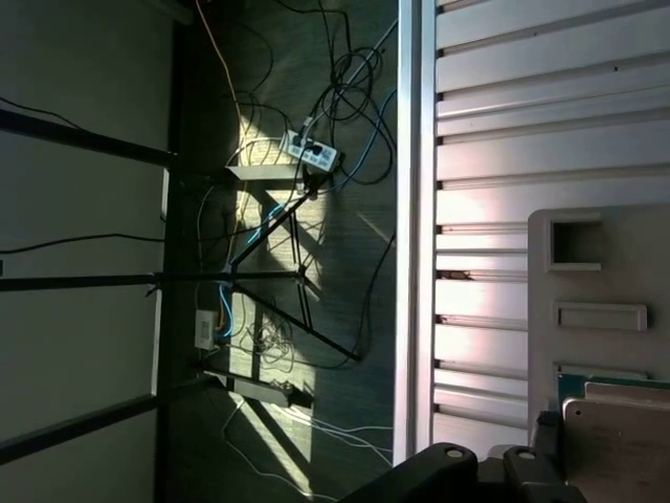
Out of point 499,106 and the cpu at 623,452, which one is the farther away?
Point 499,106
Which is more close to camera, point 281,95 or point 565,413?
Point 565,413
How far is point 169,432 from where the picture was taken?
154.2 cm
Could you estimate how far point 263,26 is from the camera?
144.1 cm
Tell me if point 504,395 is farther away than point 205,148.
Nope
